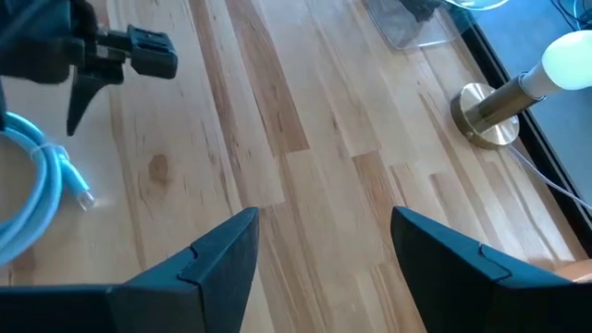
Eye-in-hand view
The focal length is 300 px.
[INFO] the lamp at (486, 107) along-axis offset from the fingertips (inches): 12
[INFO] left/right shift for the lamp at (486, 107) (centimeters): 23 right
